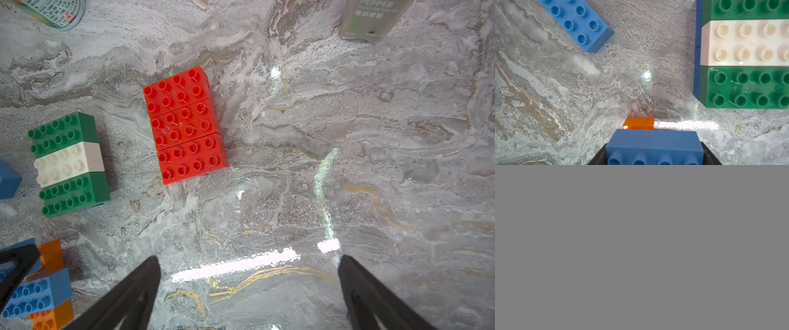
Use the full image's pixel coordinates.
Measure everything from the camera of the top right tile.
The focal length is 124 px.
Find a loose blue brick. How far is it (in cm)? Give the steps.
Position in the image: (572, 11)
Opposite edges: (560, 25), (586, 2)
Size in the image = √((586 - 560)² + (25 - 2)²) = 35 px
Physical size ≈ 3.1 cm
Distance from the camera = focal length × physical size / size in the image = 124 × 3.1 / 35 = 11.0 cm
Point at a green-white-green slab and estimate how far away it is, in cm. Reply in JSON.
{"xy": [750, 40], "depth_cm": 9.1}
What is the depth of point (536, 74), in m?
0.14
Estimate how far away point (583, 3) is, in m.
0.11
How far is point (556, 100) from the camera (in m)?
0.14
